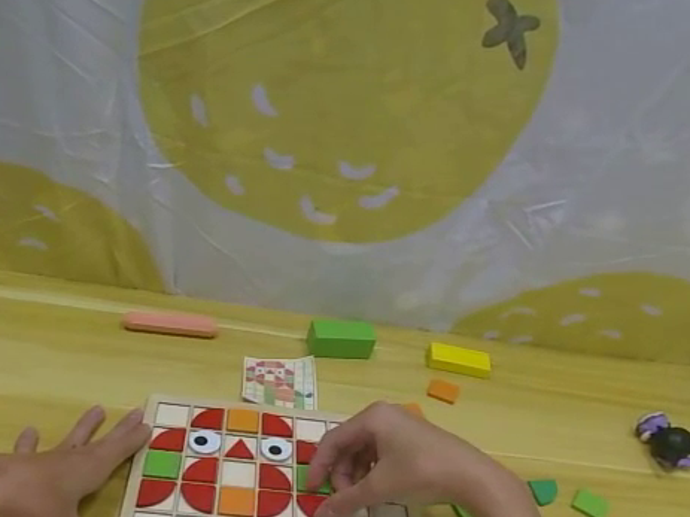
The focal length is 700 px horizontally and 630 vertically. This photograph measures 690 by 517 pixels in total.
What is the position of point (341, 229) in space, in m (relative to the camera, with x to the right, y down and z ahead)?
(-0.005, -0.029, 0.672)

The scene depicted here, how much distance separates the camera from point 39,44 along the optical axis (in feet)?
1.779

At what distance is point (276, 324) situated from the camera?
706 mm

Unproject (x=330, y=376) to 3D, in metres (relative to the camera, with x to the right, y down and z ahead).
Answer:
(-0.015, 0.126, 0.670)

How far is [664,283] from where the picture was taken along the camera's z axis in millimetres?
724

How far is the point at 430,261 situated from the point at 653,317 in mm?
248

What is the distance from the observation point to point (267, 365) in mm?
649

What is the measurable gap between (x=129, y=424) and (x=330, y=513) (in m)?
0.179

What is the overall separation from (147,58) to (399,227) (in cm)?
27.3

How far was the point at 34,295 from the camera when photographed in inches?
26.02

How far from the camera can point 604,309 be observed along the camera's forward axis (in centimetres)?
73.9

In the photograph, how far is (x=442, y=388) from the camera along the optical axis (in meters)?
0.681

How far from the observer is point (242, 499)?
50.3 cm

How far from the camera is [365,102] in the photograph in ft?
1.944

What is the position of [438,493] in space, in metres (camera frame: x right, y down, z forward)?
(0.060, 0.168, 0.444)

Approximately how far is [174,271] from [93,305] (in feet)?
0.287

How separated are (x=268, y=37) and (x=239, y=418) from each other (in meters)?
0.336
